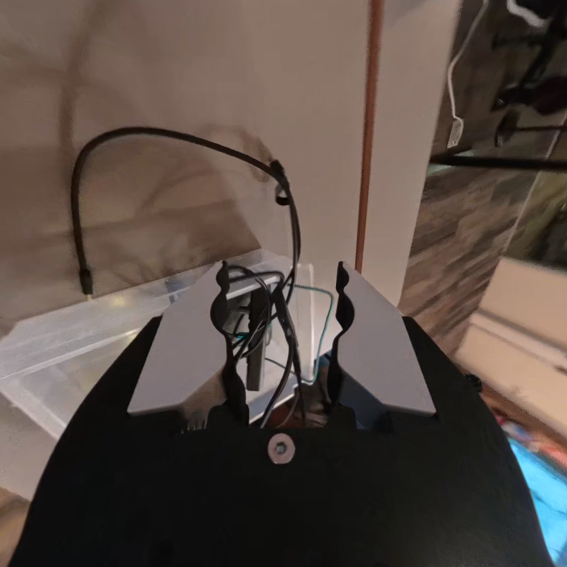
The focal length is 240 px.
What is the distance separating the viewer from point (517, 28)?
4.740 ft

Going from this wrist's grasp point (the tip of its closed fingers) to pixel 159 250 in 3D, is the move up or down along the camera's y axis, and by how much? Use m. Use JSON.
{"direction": "up", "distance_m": 0.024}

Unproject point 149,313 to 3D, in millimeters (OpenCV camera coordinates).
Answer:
(-119, 26, 212)

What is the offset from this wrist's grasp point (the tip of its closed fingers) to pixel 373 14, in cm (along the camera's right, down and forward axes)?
(10.6, -30.4, 12.7)

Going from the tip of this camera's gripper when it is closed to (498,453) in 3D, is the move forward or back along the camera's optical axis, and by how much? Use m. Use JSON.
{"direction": "back", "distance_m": 0.101}

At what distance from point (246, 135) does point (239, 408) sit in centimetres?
30.3

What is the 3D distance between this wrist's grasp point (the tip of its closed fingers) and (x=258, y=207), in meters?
0.18

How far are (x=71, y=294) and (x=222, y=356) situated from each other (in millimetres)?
257

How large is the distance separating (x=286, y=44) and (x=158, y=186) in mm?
199

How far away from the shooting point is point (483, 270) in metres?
3.10

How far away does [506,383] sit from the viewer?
3772 mm

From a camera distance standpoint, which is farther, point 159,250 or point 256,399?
point 256,399

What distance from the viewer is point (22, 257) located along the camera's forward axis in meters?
0.21

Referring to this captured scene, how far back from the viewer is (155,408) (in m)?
0.06

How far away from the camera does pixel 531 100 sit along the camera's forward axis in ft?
4.83

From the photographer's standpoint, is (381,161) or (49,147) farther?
(381,161)

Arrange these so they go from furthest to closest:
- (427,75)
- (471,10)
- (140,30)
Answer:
(471,10) > (427,75) > (140,30)

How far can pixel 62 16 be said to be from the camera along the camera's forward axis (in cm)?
16.8

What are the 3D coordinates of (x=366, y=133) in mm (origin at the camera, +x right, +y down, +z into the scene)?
(121, -219, 347)

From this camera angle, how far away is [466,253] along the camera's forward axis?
8.378 ft

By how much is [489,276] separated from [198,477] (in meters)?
4.41

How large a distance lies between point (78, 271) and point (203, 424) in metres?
0.25

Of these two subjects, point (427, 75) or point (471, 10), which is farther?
point (471, 10)

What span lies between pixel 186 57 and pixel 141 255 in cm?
19.0

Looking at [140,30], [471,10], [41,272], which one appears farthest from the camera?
[471,10]

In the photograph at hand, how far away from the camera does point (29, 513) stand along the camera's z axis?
0.04 metres

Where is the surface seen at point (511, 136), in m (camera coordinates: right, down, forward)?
(1.862, -1.200, 1.940)
